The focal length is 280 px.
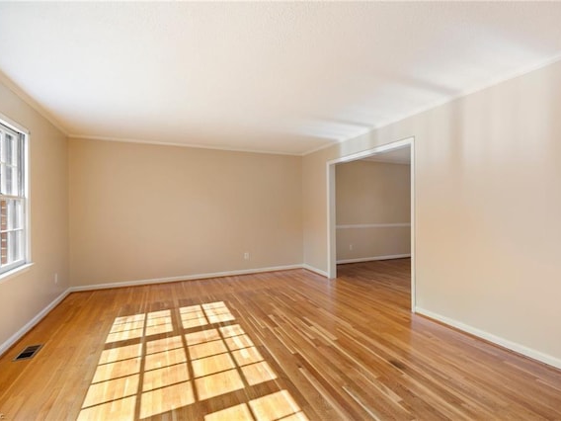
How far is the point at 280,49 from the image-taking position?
2.12 m

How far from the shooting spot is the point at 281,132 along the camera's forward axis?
4.48m

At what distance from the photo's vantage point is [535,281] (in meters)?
2.36

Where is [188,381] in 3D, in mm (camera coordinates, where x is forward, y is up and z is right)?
(2127, -1272, -684)

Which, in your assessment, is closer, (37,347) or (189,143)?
(37,347)

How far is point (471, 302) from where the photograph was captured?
287cm

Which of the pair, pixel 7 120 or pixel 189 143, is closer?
pixel 7 120

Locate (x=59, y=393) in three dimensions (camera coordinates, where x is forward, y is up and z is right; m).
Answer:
(2.00, -1.27, -1.53)

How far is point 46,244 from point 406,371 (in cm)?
421

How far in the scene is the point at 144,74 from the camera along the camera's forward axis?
8.17 ft

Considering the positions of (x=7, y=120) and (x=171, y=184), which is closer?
(x=7, y=120)

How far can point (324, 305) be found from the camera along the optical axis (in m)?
3.75

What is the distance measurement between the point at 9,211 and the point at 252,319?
2710mm

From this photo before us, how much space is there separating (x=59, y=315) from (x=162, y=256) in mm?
1731

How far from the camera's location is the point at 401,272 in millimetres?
5679

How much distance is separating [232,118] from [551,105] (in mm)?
3196

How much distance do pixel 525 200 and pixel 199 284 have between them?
456 centimetres

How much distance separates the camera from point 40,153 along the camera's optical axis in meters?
3.44

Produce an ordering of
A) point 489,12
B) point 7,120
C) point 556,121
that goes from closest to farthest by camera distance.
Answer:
point 489,12 < point 556,121 < point 7,120

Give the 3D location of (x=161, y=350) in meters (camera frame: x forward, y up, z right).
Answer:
(2.62, -1.28, -1.09)

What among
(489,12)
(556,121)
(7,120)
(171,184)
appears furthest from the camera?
(171,184)

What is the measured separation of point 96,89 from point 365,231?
587cm

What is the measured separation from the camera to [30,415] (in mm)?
1784
